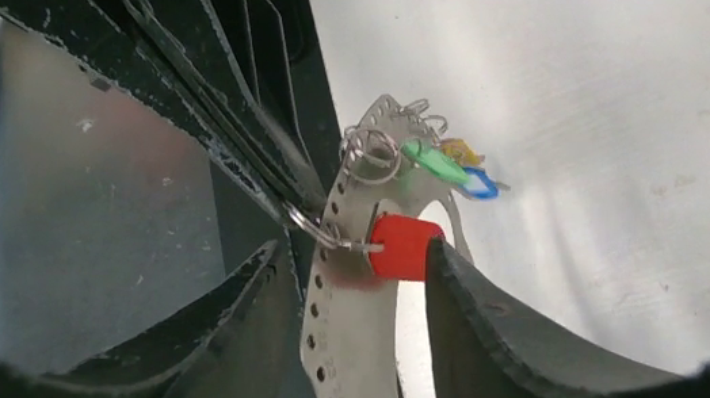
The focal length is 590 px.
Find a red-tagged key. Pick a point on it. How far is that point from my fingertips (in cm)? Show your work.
Where the fingertips would meet: at (356, 252), depth ≈ 14.9 cm
Red-tagged key: at (401, 232), depth ≈ 19.2 cm
Ahead = object depth - fingertip depth = 19.2 - 14.9 = 4.3 cm
Right of the fingertips ≈ 1.4 cm
Down from the fingertips ≈ -0.1 cm
Straight-line distance = sqrt(ahead^2 + right^2 + down^2) = sqrt(4.3^2 + 1.4^2 + (-0.1)^2) = 4.5 cm
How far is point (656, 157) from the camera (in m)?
0.342
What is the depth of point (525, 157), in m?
0.379
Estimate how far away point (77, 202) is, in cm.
57.6
